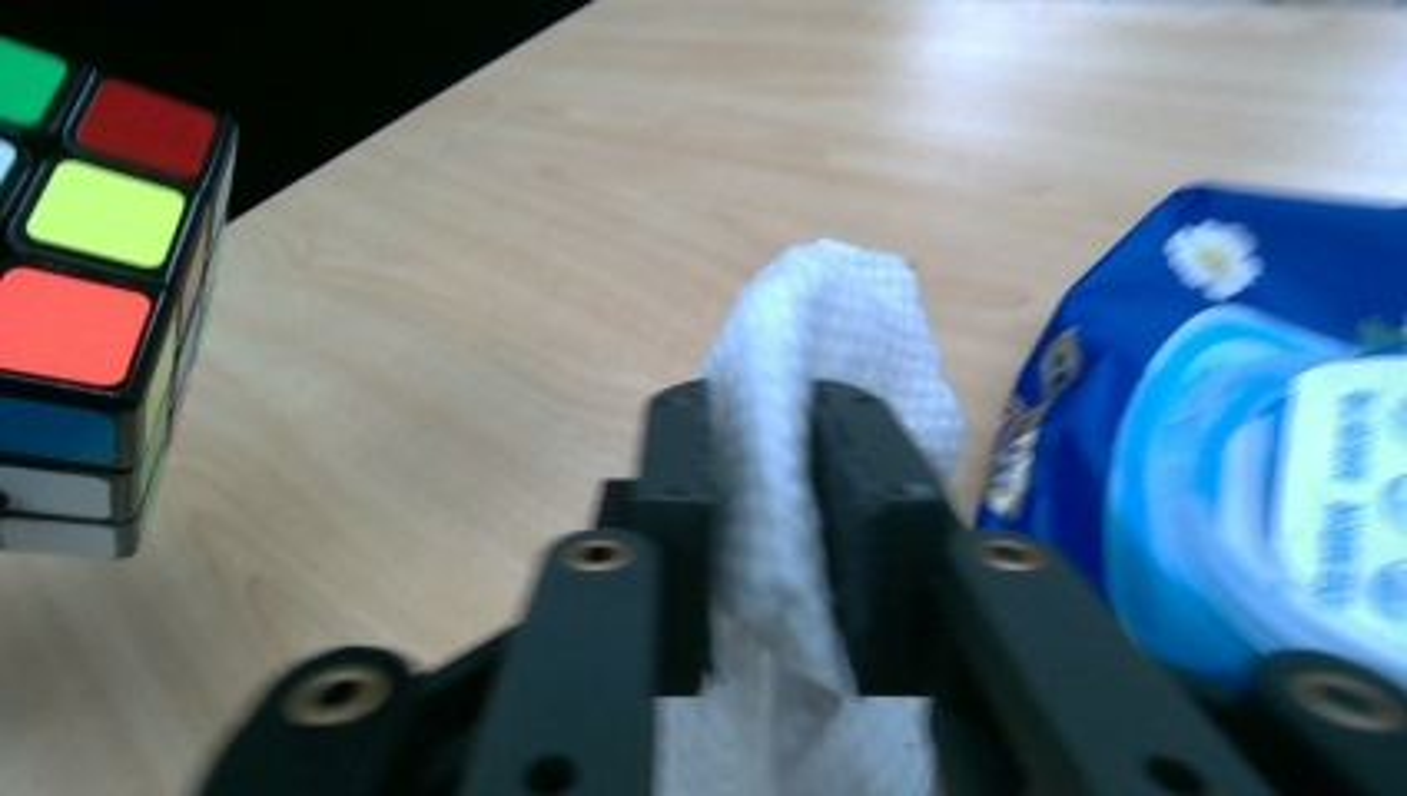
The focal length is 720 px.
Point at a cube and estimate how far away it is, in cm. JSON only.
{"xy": [114, 154], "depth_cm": 10.3}
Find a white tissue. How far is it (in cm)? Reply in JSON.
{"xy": [778, 734], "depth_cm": 9.4}
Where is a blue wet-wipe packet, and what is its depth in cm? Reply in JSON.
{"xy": [1199, 456], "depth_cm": 15.1}
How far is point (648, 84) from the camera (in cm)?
43.1
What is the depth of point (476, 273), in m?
0.330
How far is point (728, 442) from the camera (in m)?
0.096
